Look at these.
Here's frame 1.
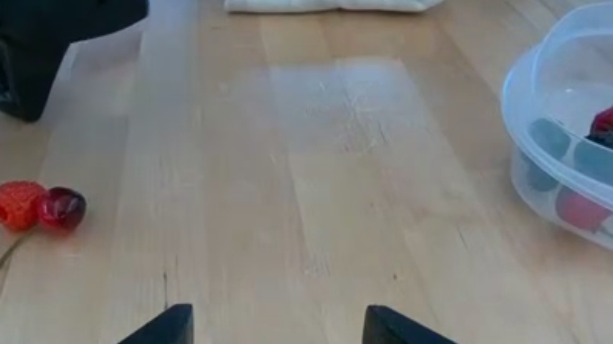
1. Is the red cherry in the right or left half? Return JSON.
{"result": "left"}
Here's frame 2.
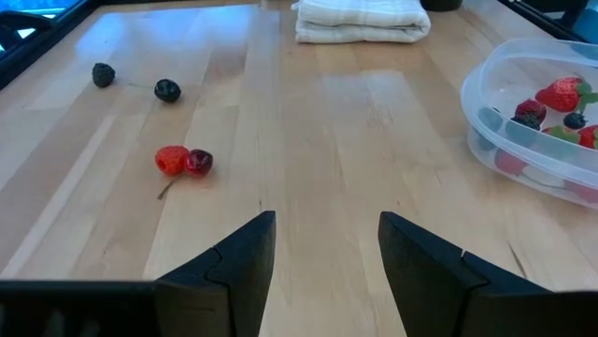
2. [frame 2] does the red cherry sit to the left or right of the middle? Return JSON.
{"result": "left"}
